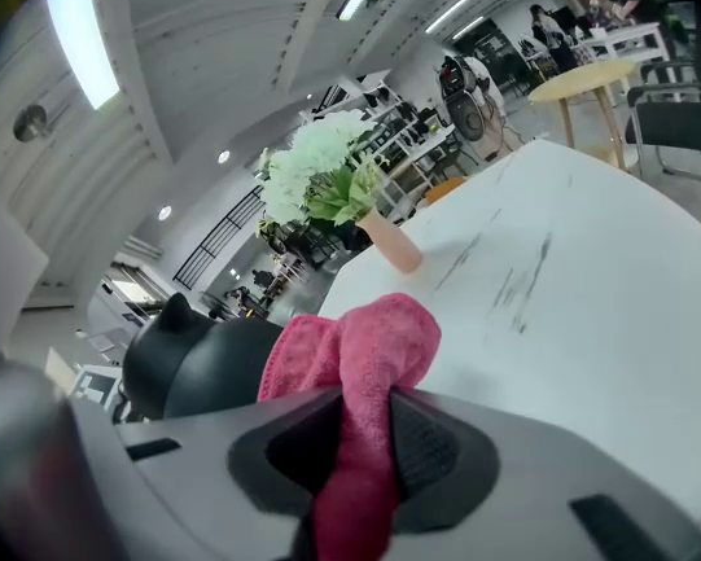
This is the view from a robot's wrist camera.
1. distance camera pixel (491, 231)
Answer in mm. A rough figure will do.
246 mm
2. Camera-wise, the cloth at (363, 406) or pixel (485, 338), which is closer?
The cloth at (363, 406)
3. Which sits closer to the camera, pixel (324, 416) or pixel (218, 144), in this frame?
Pixel (324, 416)
